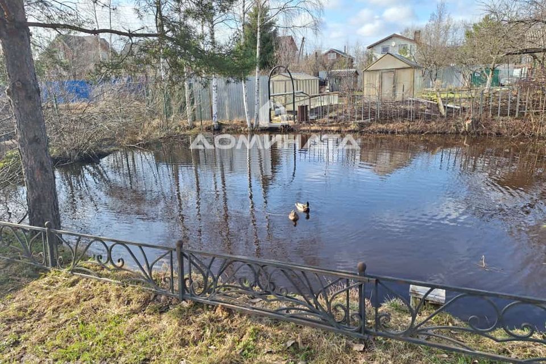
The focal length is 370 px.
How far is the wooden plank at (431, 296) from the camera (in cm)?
376.8
